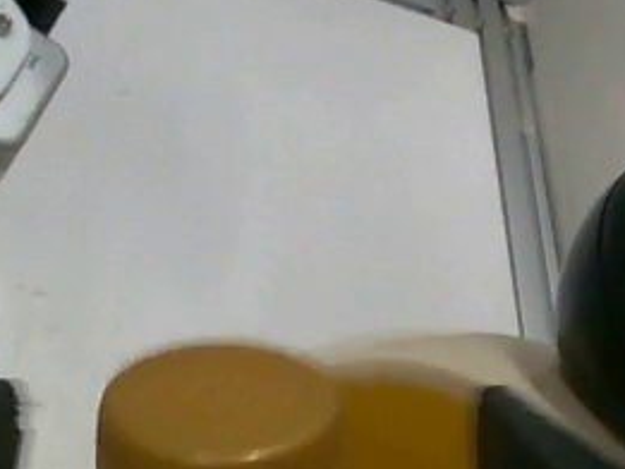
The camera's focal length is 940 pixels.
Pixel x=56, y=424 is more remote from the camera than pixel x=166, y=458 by 12.8 in.
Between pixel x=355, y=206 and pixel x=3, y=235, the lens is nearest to pixel x=3, y=235.
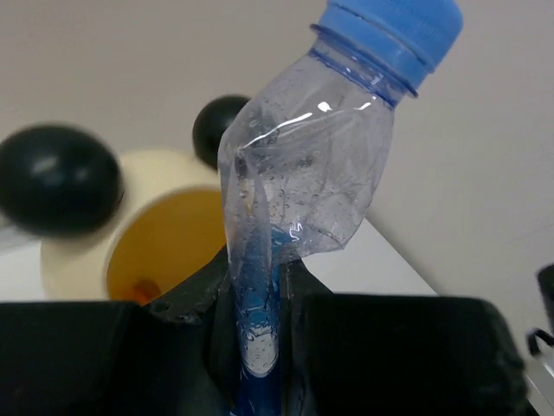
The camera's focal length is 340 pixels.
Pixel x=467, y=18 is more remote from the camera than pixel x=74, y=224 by 15.3 in.
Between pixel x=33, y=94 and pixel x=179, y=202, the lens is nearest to pixel x=179, y=202.
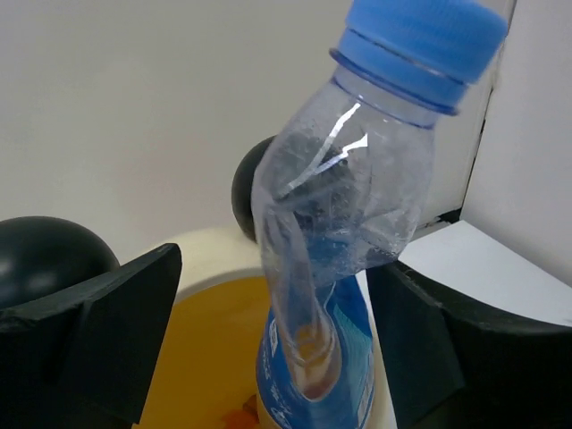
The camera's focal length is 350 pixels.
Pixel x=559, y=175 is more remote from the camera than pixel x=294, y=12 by 5.8 in.
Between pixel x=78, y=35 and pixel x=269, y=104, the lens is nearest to pixel x=78, y=35.
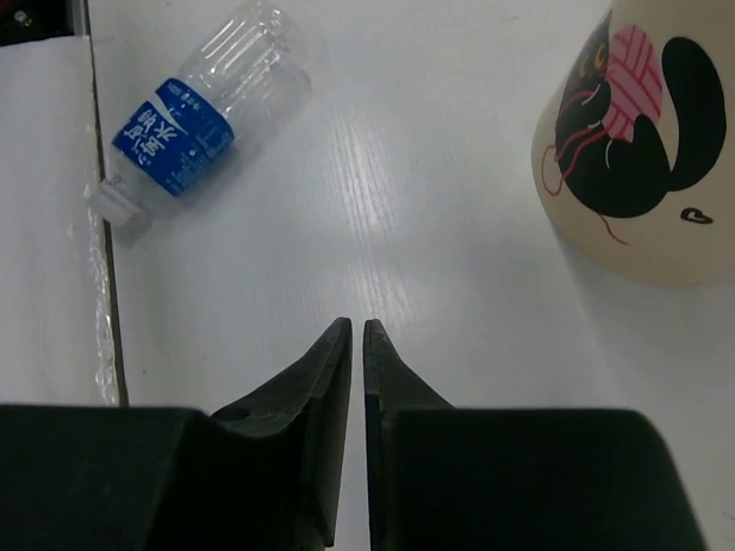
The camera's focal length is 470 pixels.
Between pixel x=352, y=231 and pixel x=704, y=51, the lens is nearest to pixel x=704, y=51.
